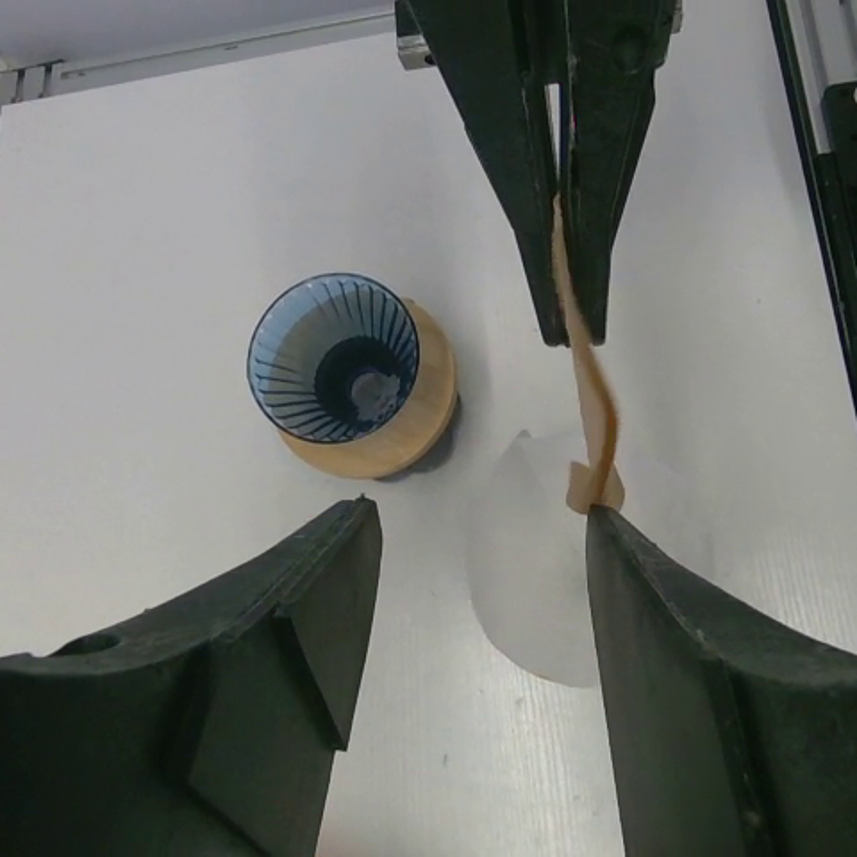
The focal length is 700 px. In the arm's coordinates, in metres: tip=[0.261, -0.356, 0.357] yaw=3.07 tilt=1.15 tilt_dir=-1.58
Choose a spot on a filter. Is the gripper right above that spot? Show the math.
Filter: pixel (334, 352)
Where the gripper would land: (549, 563)
Gap right in the picture: about -0.139 m
Gap up in the picture: about 0.133 m
Picture right, in the arm's axes = (cos(yaw), sin(yaw)) = (cos(3.07), sin(3.07)) = (-0.997, 0.072)
Picture up, in the arm's axes = (-sin(yaw), cos(yaw)) = (-0.072, -0.997)
Move = gap right * picture right + gap up * picture up = -0.139 * (-0.997, 0.072) + 0.133 * (-0.072, -0.997) = (0.129, -0.143) m
Target = tip + move = (0.261, -0.356) + (0.129, -0.143) = (0.390, -0.499) m
Distance to move = sqrt(0.129^2 + (-0.143)^2) = 0.193 m
Lined up (within 0.02 m)? 0.193 >= 0.02, so no
